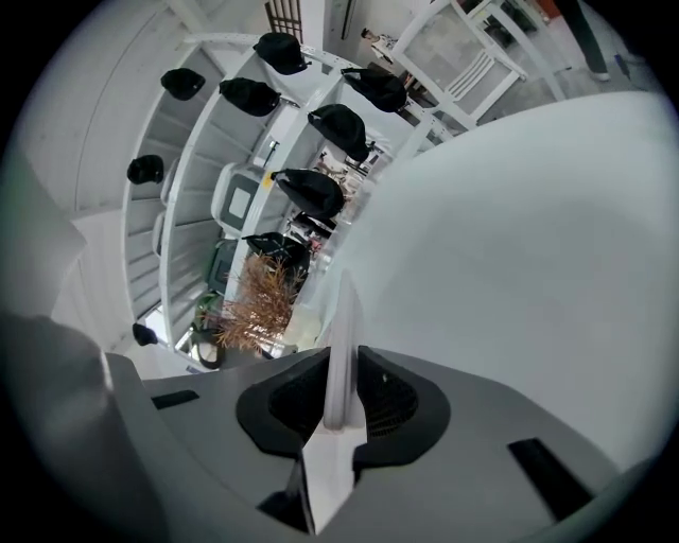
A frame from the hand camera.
From the camera's point of view, which is nearer: the spot at pixel column 283, row 240 or the spot at pixel column 316, row 155?
The spot at pixel column 283, row 240 is nearer the lens.
Is it the case that the spot at pixel column 413, row 134 is closer to the camera than the spot at pixel column 247, row 155? (yes/no)
Yes
For the spot at pixel column 306, row 127 and the spot at pixel column 457, row 292, how much farther from the camera is the first?
Roughly 14.6 inches.
what is distance of the spot at pixel column 260, row 175 to the camera
22.7 inches or so.
what is distance between the spot at pixel column 413, row 134 and the spot at pixel column 283, row 240
Roughly 27.5 inches.
